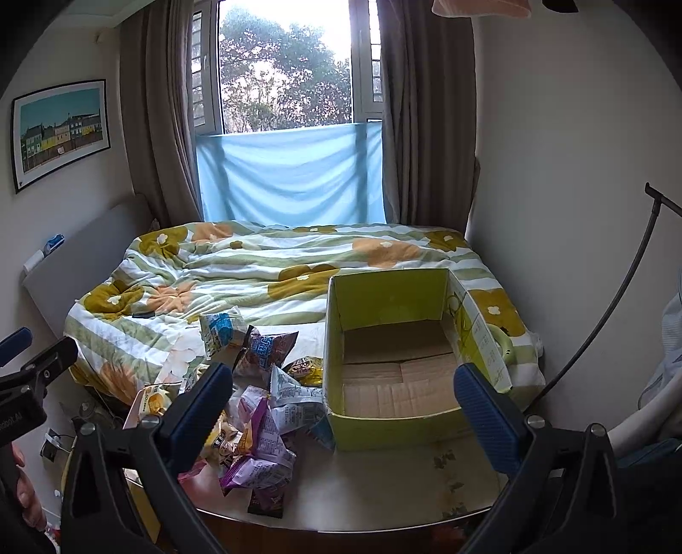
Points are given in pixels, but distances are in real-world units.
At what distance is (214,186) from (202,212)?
19.7 centimetres

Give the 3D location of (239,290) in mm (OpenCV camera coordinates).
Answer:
(-424, 0, 1023)

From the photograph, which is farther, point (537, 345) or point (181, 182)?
point (181, 182)

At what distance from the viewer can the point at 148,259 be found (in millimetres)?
1091

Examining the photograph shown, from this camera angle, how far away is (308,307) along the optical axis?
2.967 ft

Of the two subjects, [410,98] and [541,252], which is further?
[410,98]

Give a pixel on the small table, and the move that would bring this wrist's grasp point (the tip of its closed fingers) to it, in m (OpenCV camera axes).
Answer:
(384,482), offset (0.060, 0.242, 0.176)

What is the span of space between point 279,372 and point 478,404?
1.127 feet

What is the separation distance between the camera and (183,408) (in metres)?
0.075

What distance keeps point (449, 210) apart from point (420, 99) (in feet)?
2.318

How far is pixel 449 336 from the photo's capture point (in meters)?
0.506

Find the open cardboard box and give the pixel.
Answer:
(337, 401)

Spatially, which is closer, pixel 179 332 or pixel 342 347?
pixel 342 347

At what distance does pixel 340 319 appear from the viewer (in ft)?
1.809

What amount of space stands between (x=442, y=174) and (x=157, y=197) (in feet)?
6.057

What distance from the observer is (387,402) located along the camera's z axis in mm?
417

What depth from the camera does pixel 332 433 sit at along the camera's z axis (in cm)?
31.8

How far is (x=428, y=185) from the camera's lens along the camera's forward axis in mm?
1420

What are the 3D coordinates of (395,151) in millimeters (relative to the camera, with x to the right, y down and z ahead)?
(290, -767, 1279)
